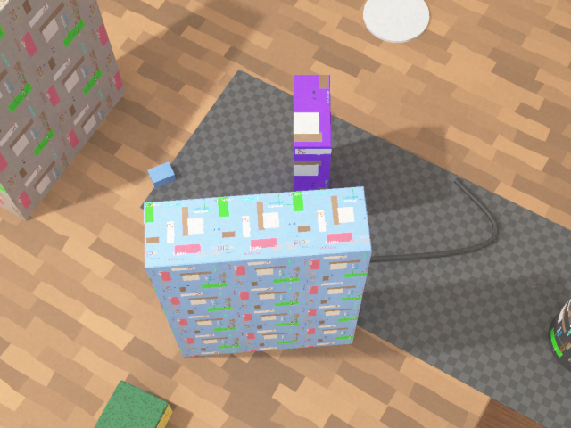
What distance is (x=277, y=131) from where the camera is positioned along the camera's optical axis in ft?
3.474

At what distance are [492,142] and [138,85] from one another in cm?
44.3

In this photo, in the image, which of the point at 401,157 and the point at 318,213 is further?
the point at 401,157

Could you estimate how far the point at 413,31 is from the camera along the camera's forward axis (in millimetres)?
1116

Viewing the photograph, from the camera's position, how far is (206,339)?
88.8 centimetres

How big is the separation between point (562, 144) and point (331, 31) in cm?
32.3

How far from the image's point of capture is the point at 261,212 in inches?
28.30

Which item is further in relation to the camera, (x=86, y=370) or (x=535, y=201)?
(x=535, y=201)

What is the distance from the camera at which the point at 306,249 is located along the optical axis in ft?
2.311

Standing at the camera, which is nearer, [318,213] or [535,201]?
[318,213]

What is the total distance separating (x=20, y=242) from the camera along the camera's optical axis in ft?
3.284

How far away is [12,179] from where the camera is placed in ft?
3.088

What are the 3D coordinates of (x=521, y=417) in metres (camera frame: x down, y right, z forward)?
(0.377, 0.436, 1.603)

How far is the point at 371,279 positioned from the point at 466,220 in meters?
0.134

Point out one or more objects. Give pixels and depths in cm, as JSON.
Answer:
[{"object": "box", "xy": [311, 132], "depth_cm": 84.8}]

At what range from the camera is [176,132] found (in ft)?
3.480

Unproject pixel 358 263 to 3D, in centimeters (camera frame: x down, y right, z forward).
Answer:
(4.2, 6.1, 72.8)

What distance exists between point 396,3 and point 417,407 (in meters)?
0.528
